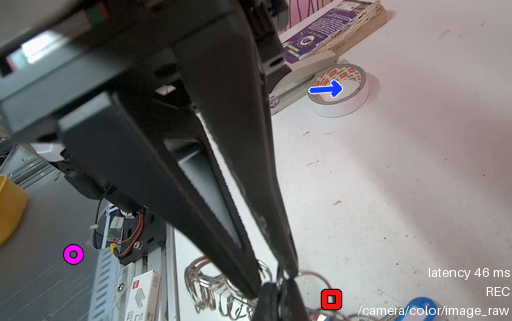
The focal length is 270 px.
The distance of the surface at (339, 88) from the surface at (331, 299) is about 0.27 metres.
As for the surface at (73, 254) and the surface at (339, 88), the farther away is the surface at (73, 254).
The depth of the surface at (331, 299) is 0.25 metres.
